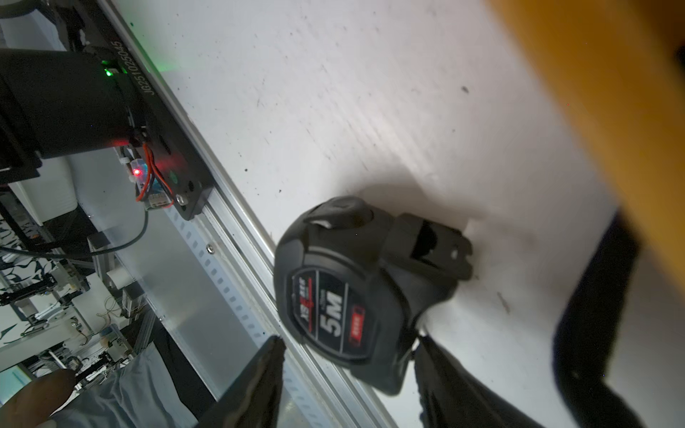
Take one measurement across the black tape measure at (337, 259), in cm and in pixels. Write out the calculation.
True size ≈ 5.4 cm
Opposite edges: (288, 229), (421, 312)
Size in the image = sqrt((421 - 288)^2 + (312 - 229)^2) = 157 px
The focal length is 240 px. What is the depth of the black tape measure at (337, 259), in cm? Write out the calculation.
Depth = focal length * true size / size in the image = 240 * 5.4 / 157 = 8.3 cm
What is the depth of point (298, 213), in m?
0.144
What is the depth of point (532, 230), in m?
0.082
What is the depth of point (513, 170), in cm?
7.9
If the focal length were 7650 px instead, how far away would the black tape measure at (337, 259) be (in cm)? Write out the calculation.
Depth = focal length * true size / size in the image = 7650 * 5.4 / 157 = 263.1 cm
